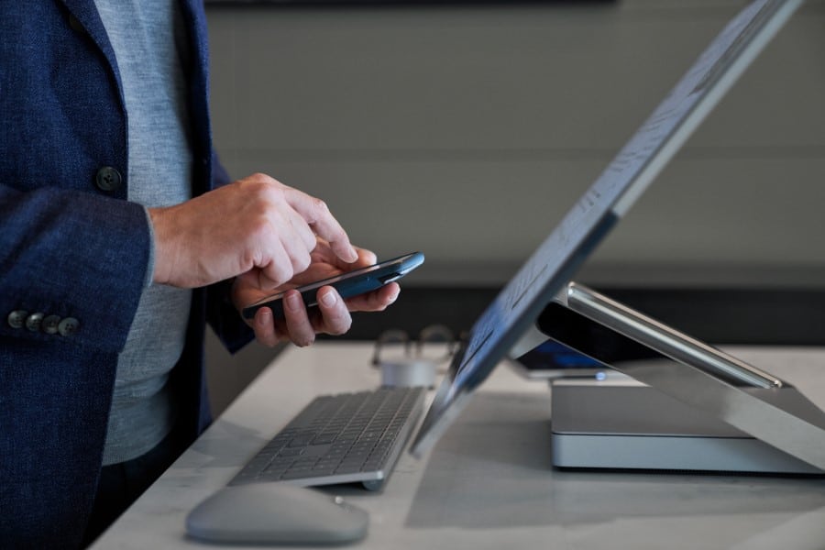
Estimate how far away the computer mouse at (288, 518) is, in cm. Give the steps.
Edge pixels: (188, 514), (369, 515)
Real span ≈ 14.0 cm
Span in the image = sqrt((369 - 188)^2 + (515 - 514)^2) = 181 px
Focal length ≈ 890 px
Distance = focal length * real span / span in the image = 890 * 14.0 / 181 = 68.8 cm
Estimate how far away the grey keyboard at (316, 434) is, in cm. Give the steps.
Edge pixels: (228, 484), (426, 392)
Real span ≈ 22.6 cm
Span in the image = sqrt((426 - 228)^2 + (484 - 392)^2) = 218 px
Distance = focal length * real span / span in the image = 890 * 22.6 / 218 = 92.3 cm
